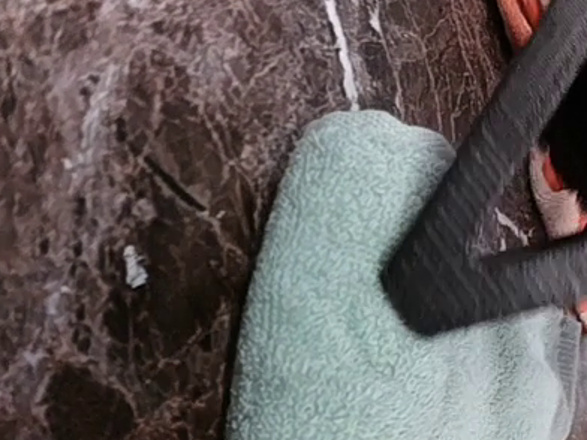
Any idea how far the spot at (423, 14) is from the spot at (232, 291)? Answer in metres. 0.163 metres
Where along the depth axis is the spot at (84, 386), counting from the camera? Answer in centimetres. 8.1 centimetres
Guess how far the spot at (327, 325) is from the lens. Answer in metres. 0.086 metres
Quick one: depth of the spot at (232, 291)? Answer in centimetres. 10.9 centimetres
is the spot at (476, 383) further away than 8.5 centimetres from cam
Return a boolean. true
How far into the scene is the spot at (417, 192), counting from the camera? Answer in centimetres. 9.9 centimetres
